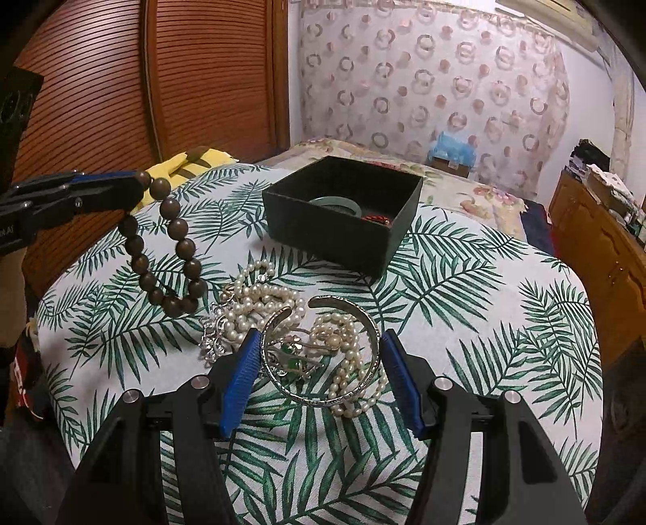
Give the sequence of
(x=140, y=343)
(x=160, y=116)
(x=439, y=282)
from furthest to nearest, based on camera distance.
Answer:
(x=160, y=116) → (x=439, y=282) → (x=140, y=343)

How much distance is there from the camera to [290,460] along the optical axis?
0.115 metres

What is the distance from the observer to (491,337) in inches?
6.60

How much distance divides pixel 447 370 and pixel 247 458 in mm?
147

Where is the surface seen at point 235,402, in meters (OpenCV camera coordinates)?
(-0.030, 0.045, 0.074)

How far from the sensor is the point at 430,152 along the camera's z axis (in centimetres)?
170.0

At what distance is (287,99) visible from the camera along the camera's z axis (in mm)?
1841

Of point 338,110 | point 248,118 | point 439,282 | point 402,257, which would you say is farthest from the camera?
point 338,110

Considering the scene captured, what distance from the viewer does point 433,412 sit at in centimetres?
6.3

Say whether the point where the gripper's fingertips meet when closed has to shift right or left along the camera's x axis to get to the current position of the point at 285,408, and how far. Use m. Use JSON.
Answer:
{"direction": "left", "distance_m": 0.024}

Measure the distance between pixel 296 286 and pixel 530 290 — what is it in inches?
9.88

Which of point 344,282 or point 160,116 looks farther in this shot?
point 160,116

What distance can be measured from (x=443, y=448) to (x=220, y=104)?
1231 millimetres

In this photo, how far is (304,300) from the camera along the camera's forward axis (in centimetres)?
19.8

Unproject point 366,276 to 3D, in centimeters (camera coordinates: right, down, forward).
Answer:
(4.0, 0.4, 22.2)

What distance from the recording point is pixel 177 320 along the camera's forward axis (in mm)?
187

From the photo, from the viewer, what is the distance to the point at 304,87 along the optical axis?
1.802 m

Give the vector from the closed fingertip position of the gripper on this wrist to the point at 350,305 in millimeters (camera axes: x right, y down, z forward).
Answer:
(14, -19, 1)

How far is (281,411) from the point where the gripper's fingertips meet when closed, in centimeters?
5.8

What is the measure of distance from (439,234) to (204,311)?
0.263m

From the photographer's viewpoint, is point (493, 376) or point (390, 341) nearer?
point (390, 341)

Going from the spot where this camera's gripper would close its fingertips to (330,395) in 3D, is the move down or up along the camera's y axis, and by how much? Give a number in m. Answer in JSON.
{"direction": "down", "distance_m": 0.041}

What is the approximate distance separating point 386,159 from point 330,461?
141.7 cm

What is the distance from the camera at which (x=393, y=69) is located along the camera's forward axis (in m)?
1.409

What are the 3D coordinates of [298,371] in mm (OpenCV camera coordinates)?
(-15, 64, 151)

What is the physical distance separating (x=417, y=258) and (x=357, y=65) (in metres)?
2.110

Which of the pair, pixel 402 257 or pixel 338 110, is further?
pixel 338 110
